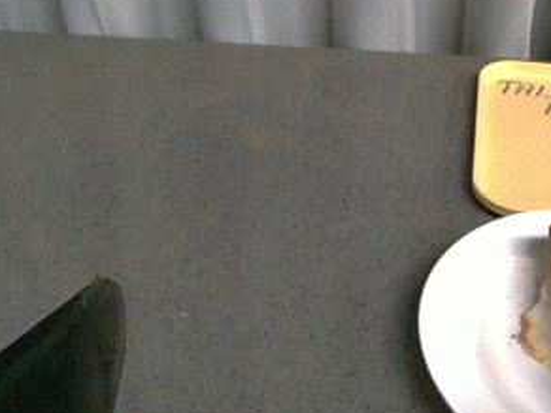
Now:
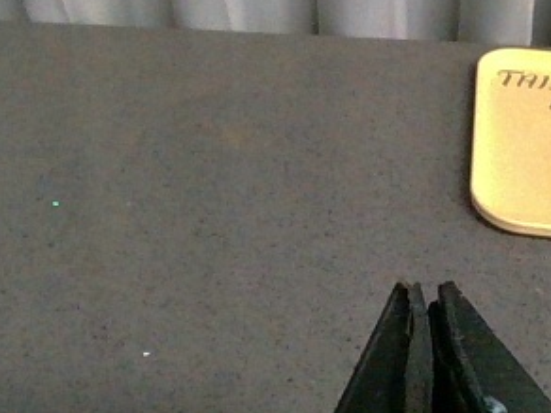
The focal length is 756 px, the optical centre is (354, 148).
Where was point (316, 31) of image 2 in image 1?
[331, 45]
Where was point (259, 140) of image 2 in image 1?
[280, 138]
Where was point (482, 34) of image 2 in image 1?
[483, 49]
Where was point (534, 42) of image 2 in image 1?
[532, 55]
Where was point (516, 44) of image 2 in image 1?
[514, 57]
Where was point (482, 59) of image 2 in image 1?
[483, 70]
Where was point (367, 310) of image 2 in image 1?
[378, 281]
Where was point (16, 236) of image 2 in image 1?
[64, 217]
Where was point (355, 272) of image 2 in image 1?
[368, 250]
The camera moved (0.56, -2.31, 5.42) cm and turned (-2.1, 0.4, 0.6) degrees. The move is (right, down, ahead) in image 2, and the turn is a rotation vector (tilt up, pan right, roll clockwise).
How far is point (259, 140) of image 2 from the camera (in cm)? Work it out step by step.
In image 1: (280, 138)
Lens distortion: small
Corrected for the turn = (280, 138) rotated by (2.1, -0.4, -0.6) degrees = (274, 111)
Disparity in y = 111 − 140 = -29 px
Pixels from centre = 111 − 148 = -37 px
Depth = (focal length × move down − pixels from centre × move ahead) / disparity = (756 × (-2.31) − (-37) × 5.42) / (-29) = (-1746.36 − (-200.54)) / (-29) = -1545.82 / (-29) = 53.3 cm
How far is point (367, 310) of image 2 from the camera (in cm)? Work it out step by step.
In image 1: (378, 281)
Lens distortion: small
Corrected for the turn = (378, 281) rotated by (2.1, -0.4, -0.6) degrees = (374, 252)
Disparity in y = 252 − 310 = -58 px
Pixels from centre = 252 − 148 = 104 px
Depth = (focal length × move down − pixels from centre × move ahead) / disparity = (756 × (-2.31) − 104 × 5.42) / (-58) = (-1746.36 − 563.68) / (-58) = -2310.04 / (-58) = 39.8 cm
